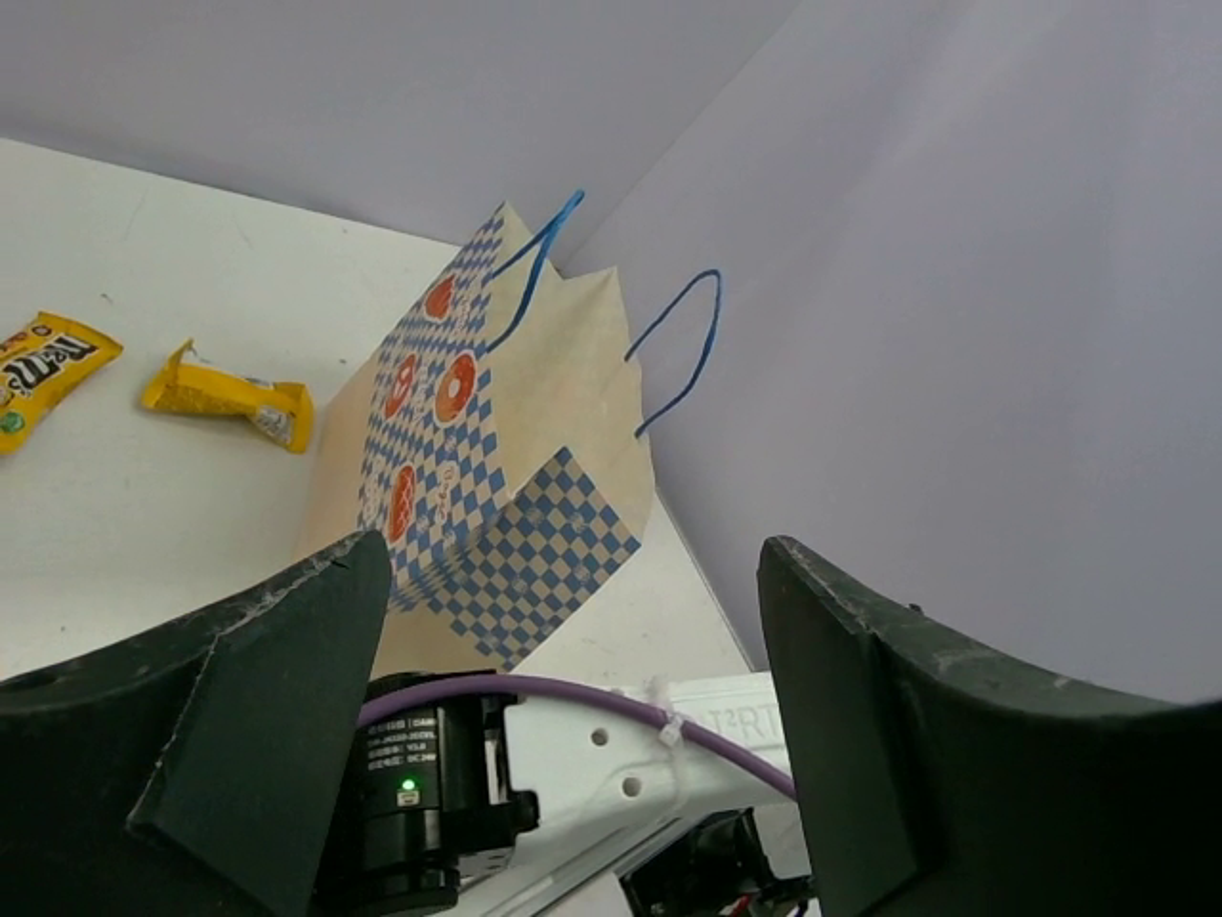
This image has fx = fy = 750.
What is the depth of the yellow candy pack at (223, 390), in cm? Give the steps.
True size ≈ 12.3 cm
Edge pixels: (159, 371), (311, 416)
Size in pixels = √((311 − 159)² + (416 − 371)²) = 159 px
Depth = focal length × true size ÷ size in pixels = 750 × 12.3 ÷ 159 = 58.0 cm
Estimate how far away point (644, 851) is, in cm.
64.2
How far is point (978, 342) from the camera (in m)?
0.773
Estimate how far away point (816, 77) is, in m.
0.878
